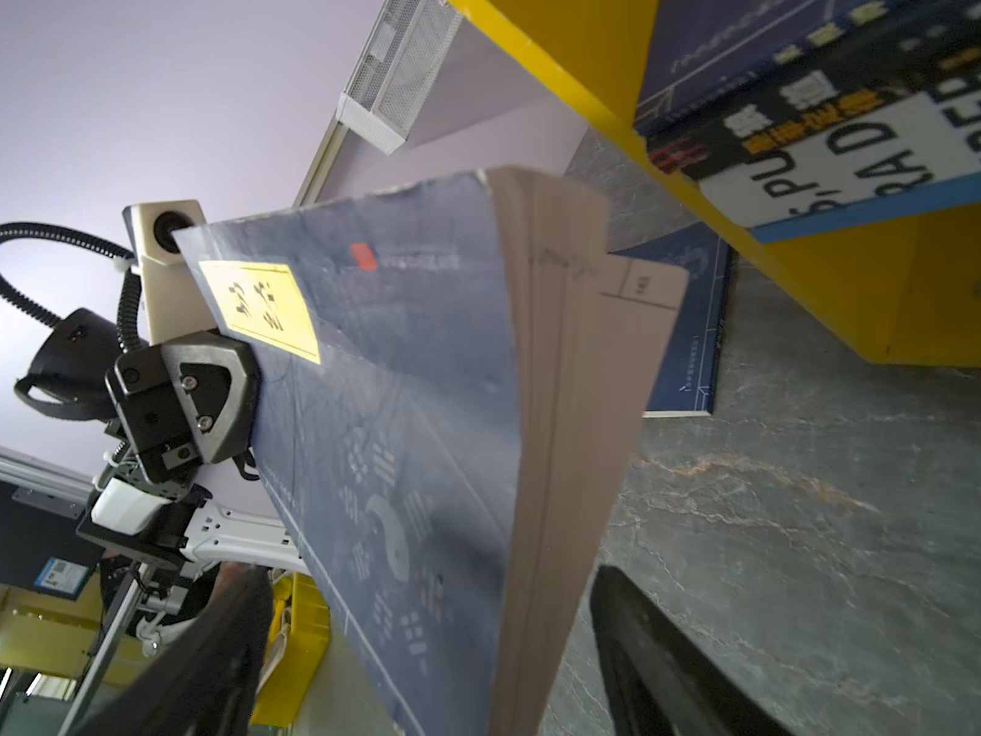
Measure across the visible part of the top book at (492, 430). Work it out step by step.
Actual span ≈ 9.3 cm
Opposite edges: (407, 187), (566, 639)
Span in pixels = √((566 − 407)² + (639 − 187)²) = 479 px
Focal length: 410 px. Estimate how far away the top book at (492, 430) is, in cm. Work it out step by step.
Depth = focal length × actual span ÷ span in pixels = 410 × 9.3 ÷ 479 = 8.0 cm
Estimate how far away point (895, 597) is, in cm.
20.6
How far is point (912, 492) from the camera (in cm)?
21.5
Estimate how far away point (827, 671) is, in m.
0.22
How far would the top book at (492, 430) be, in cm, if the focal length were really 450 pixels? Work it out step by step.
Depth = focal length × actual span ÷ span in pixels = 450 × 9.3 ÷ 479 = 8.7 cm
